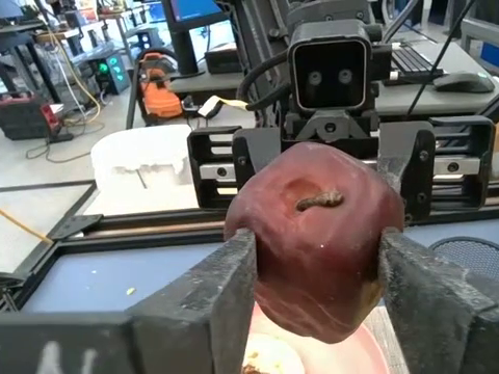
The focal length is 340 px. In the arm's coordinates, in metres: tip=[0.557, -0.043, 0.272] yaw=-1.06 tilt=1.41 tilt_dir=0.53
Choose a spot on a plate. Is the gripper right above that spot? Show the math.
Plate: pixel (352, 356)
Going straight down, the gripper lands at: (320, 248)
Offset right in the picture ≈ 0.024 m
Offset up in the picture ≈ 0.127 m, after correcting for the viewing angle (in raw pixels, the point is below the landing spot)
Picture right, in the arm's axes = (cos(yaw), sin(yaw)) = (cos(-1.06), sin(-1.06)) = (0.489, -0.872)
Picture up, in the arm's axes = (-sin(yaw), cos(yaw)) = (0.872, 0.489)
Move = offset right × picture right + offset up × picture up = 0.024 × (0.489, -0.872) + 0.127 × (0.872, 0.489) = (0.122, 0.041) m
New position = tip + move = (0.557, -0.043) + (0.122, 0.041) = (0.679, -0.002) m
Distance to move = √(0.122² + 0.041²) = 0.129 m
Lined up (within 0.02 m)? 0.129 ≥ 0.02, so no
